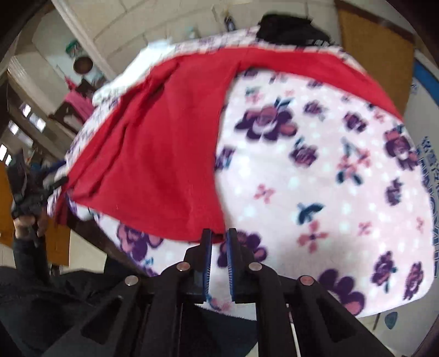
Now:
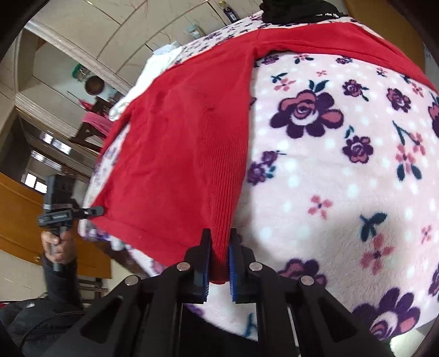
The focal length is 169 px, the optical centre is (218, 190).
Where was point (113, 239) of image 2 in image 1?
[82, 213]
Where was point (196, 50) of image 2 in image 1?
[188, 51]
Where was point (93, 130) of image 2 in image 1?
[73, 111]
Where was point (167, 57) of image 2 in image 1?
[159, 51]
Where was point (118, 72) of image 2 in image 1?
[110, 57]
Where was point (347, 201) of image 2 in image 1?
[288, 191]
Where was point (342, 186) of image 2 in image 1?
[285, 180]
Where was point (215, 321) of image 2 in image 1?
hidden
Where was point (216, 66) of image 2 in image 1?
[201, 71]
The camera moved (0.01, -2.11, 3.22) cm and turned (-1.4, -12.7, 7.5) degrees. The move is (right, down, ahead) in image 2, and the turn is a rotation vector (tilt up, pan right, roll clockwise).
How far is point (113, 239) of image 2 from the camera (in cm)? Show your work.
Match in image 1: (82, 213)
Lens distortion: too large to triangulate
Estimated depth ≈ 22.7 cm
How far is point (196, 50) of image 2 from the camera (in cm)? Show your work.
Match in image 1: (188, 51)
Lens distortion: too large to triangulate
Estimated depth ≈ 42.0 cm
